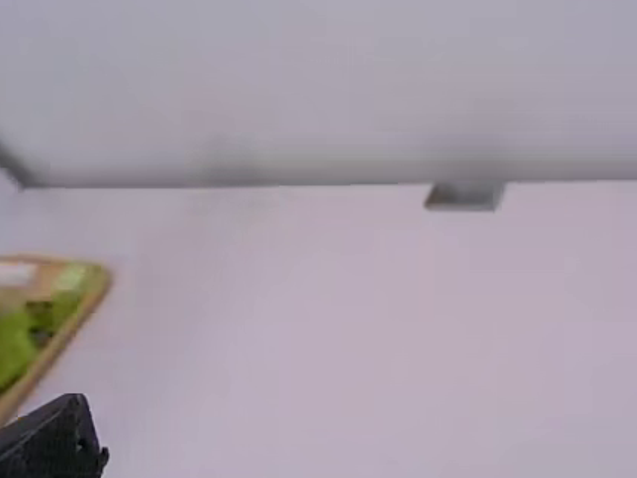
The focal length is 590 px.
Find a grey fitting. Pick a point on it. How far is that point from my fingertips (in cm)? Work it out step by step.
Where the fingertips would meet: pixel (380, 423), depth ≈ 9.5 cm
Grey fitting: pixel (464, 196), depth ≈ 48.5 cm
Forward = object depth - fingertip depth = 48.5 - 9.5 = 39.0 cm
Right of the fingertips ≈ 7.2 cm
Down from the fingertips ≈ -4.6 cm
Distance = √(forward² + right² + down²) = √(39.0² + 7.2² + (-4.6)²) = 39.9 cm
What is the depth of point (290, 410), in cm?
40.0
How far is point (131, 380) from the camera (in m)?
0.487
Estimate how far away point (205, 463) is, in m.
0.396
